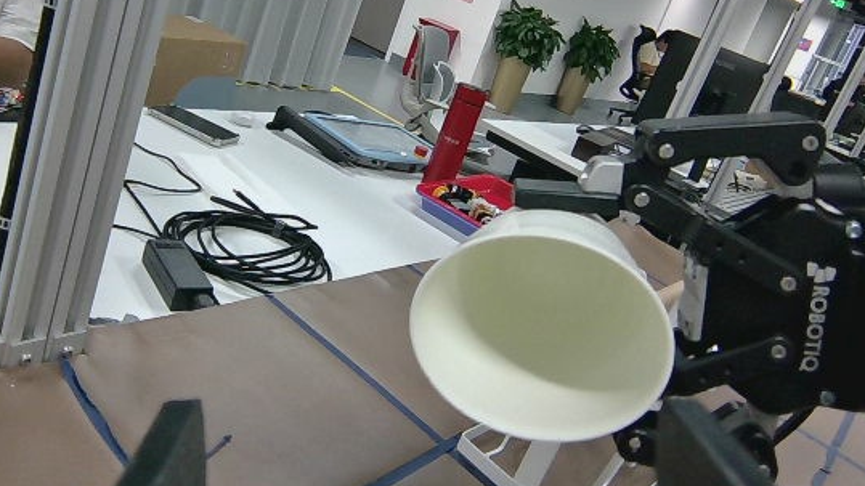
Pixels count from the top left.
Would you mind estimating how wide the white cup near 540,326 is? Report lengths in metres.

Roughly 0.093 metres.

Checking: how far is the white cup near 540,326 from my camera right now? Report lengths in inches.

Roughly 12.6 inches.

